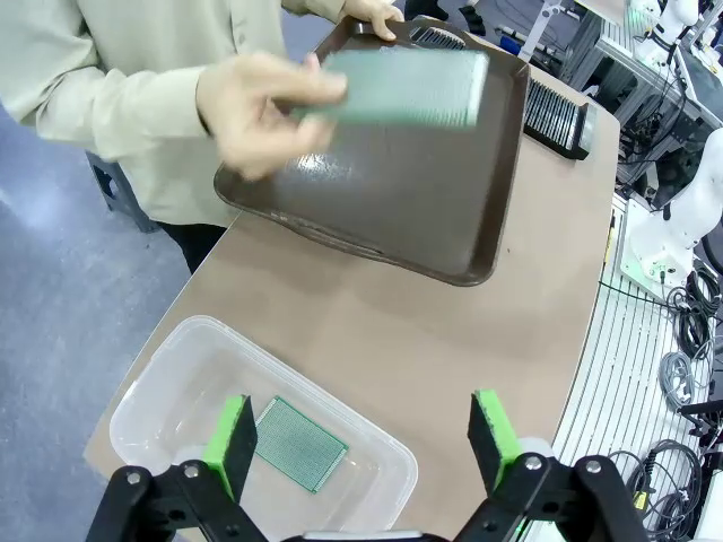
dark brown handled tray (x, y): [384, 203]
